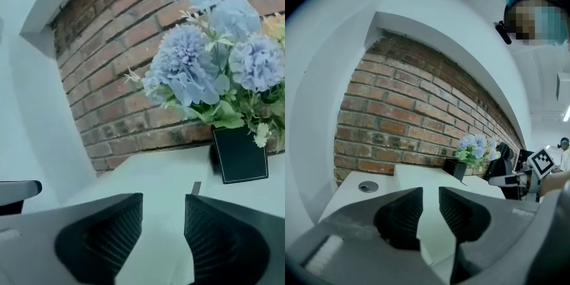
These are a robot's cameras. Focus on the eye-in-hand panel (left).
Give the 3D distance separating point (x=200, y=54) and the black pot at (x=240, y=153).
18.5 cm.
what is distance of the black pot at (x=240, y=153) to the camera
21.3 cm.
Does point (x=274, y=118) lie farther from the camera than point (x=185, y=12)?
No.
